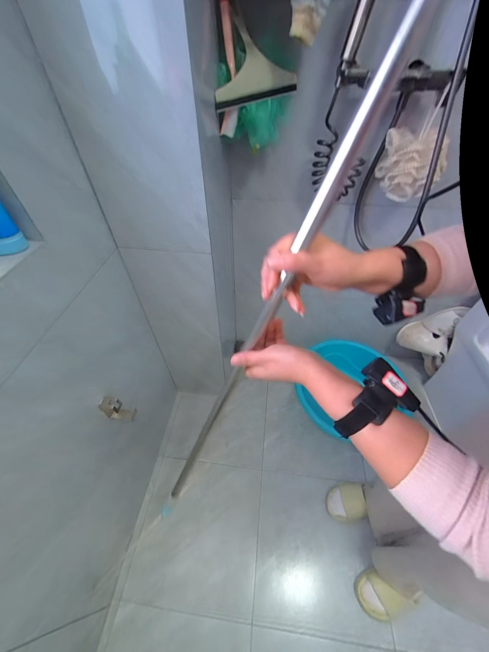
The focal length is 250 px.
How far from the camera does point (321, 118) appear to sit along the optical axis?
2.282 ft

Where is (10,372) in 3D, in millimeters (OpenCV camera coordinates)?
(-363, 72, 389)

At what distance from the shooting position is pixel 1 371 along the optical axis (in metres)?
0.37

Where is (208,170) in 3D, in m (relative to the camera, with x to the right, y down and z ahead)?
(-0.101, -0.430, 0.696)

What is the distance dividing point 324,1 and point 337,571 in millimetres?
1460

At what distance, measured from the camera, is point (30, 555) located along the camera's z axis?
451 millimetres

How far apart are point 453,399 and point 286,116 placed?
3.773 ft

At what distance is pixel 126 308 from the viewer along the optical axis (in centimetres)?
70.9

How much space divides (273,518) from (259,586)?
0.576 feet

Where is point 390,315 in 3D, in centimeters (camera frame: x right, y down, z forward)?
(19.6, -1.4, 33.7)

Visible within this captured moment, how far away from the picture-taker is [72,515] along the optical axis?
0.55m

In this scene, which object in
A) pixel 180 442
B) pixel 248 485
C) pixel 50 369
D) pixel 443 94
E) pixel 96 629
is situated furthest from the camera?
pixel 180 442

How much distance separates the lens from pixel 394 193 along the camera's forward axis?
2.239 feet

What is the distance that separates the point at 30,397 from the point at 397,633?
113.0 centimetres

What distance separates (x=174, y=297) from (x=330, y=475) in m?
0.89

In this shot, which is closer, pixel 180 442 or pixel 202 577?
pixel 202 577

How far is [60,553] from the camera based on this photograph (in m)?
0.52

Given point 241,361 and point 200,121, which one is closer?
point 241,361

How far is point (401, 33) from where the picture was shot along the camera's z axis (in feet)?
0.63

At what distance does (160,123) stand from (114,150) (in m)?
0.10

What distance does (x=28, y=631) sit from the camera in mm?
461

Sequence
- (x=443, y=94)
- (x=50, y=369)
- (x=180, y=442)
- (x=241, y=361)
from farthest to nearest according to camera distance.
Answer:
1. (x=180, y=442)
2. (x=443, y=94)
3. (x=50, y=369)
4. (x=241, y=361)
